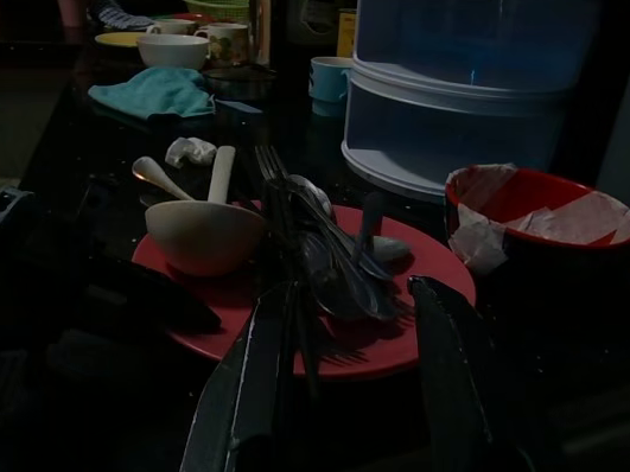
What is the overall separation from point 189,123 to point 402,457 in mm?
534

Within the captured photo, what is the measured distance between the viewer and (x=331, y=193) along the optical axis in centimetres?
49.6

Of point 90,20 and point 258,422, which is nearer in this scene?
point 258,422

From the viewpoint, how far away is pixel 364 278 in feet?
0.976

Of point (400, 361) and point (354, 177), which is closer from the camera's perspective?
point (400, 361)

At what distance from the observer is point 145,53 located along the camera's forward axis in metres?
0.849

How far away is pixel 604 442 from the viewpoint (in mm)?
288

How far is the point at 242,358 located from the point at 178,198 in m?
0.389

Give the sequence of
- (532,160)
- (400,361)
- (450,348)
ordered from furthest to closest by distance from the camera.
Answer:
1. (532,160)
2. (400,361)
3. (450,348)

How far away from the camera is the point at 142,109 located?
0.664 meters

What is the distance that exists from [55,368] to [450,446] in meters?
0.237

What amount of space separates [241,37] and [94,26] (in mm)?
576

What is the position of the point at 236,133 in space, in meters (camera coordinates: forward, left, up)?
(0.634, 0.104, 0.137)

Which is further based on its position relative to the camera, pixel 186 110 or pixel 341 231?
pixel 186 110

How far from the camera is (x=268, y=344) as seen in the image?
84 millimetres

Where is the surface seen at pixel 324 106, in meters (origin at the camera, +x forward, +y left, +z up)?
(0.718, -0.014, 0.196)

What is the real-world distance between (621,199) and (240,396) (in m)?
0.382

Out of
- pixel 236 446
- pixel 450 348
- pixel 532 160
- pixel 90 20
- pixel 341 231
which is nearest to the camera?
pixel 236 446

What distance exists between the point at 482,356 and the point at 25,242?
0.197m

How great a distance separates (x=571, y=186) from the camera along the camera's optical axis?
0.376 meters

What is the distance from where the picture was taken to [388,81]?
1.534ft

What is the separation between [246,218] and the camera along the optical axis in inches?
11.65

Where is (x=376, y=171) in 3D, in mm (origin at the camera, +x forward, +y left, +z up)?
(515, -66, 70)
